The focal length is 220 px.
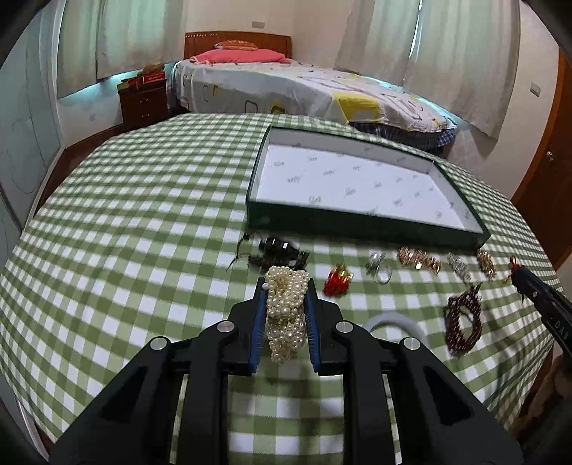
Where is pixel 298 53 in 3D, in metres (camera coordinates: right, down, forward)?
(0.156, -2.217, 2.101)

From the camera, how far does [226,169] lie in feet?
0.951

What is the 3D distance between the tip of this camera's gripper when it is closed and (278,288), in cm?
1.5

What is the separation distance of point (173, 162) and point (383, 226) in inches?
11.72

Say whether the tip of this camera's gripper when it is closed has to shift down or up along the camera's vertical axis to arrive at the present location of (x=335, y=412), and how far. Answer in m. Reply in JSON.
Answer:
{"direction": "down", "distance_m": 0.086}

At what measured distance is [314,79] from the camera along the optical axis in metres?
0.717

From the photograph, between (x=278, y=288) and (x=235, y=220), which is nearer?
(x=278, y=288)

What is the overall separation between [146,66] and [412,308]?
7.648 ft

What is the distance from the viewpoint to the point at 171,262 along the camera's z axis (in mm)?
176

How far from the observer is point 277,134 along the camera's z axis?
346 mm

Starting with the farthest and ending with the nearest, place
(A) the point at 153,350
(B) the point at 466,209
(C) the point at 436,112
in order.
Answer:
(C) the point at 436,112 → (B) the point at 466,209 → (A) the point at 153,350

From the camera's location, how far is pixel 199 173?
0.277 metres

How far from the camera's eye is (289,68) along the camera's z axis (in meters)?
1.142

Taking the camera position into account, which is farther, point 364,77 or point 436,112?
point 364,77

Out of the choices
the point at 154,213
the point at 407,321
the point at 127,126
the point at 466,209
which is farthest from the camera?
the point at 127,126

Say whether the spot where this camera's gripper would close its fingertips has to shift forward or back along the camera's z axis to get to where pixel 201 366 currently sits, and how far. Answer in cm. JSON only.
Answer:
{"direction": "back", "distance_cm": 7.6}

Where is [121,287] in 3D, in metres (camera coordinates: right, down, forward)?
(-0.144, 0.049, 0.148)

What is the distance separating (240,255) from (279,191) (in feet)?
0.339

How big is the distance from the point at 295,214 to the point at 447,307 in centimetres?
18.2

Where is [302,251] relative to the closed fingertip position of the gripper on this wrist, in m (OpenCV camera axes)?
(0.015, -0.016, 0.061)

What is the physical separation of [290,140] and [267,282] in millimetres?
295

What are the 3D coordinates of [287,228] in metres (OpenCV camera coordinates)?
(0.002, -0.002, 0.214)

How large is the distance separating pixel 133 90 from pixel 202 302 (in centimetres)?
207.7

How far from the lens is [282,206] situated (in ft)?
0.634

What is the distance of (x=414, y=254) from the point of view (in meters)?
0.209

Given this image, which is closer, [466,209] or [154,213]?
[154,213]

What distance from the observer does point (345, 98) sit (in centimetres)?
52.9
